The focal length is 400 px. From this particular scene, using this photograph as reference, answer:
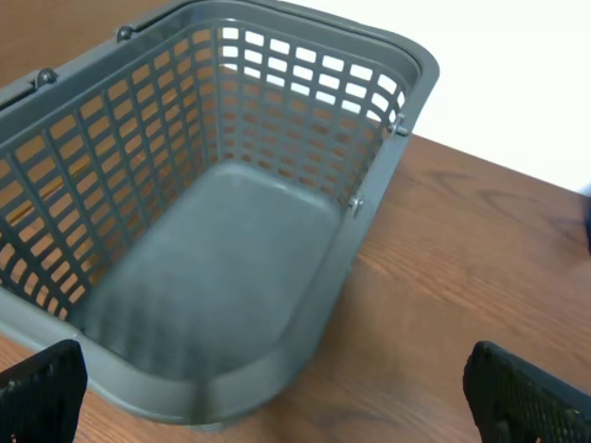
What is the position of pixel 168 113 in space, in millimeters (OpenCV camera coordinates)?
(-165, -139, 507)

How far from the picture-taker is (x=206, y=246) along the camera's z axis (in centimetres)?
53.9

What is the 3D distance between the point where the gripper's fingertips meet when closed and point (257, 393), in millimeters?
97

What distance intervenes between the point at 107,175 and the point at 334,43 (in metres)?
0.293

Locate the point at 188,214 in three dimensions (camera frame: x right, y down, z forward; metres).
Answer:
(-0.154, -0.010, 0.569)

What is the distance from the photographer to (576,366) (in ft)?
1.670

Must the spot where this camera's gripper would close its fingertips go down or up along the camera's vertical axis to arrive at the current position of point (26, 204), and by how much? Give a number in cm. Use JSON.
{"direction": "up", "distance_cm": 4.9}

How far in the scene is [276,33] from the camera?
18.76 inches

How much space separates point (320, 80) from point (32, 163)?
0.339 metres

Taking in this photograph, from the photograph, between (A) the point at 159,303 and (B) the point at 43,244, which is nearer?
(B) the point at 43,244

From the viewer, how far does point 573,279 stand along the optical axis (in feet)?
1.953

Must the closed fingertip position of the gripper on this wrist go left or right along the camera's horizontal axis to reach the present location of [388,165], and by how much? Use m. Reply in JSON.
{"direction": "right", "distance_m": 0.075}

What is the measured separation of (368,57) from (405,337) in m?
0.338

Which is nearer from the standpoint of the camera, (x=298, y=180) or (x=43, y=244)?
(x=43, y=244)

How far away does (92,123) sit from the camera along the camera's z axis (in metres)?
0.385

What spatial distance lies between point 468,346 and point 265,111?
1.331ft

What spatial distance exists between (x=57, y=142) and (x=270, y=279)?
0.290 m

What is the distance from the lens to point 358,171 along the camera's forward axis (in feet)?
1.732

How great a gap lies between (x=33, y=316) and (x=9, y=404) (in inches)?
5.65

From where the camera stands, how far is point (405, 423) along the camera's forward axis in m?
0.441

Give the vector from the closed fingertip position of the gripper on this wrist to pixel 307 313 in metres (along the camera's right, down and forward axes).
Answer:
(0.012, 0.015, 0.118)

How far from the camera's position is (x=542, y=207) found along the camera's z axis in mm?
690

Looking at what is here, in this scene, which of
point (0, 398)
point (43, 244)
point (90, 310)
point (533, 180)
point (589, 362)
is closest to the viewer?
point (0, 398)

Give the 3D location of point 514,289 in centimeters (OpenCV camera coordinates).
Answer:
(30.3, 9.5, 57.2)

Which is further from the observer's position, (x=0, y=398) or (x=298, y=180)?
(x=298, y=180)

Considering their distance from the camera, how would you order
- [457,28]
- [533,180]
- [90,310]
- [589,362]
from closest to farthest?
[90,310]
[589,362]
[457,28]
[533,180]

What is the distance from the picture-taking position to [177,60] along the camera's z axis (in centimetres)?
47.0
